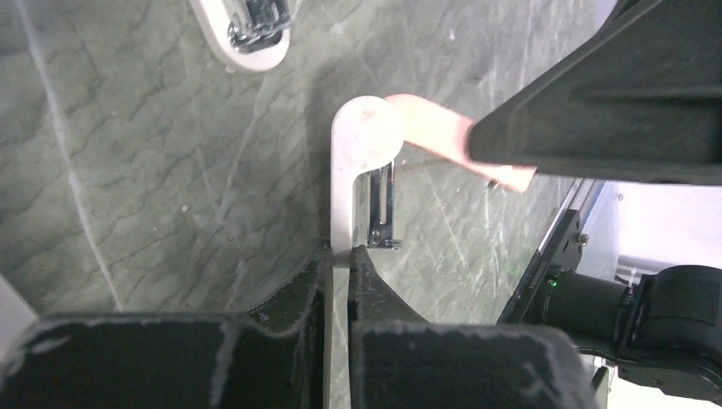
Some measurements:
The surface at (73,39) closer than the surface at (389,231)? (Y/N) Y
How far from the surface at (604,146) is the surface at (89,25)? Measure in inches. roughly 5.8 inches
Of the surface at (380,271) and the surface at (604,146), which is a longer way from the camera? the surface at (380,271)
Which sits further from the lens, the surface at (628,233) or the surface at (89,25)? the surface at (628,233)
How far does the surface at (174,283) lie from the point of view of this shot? Measure in inches. roughly 4.6 inches
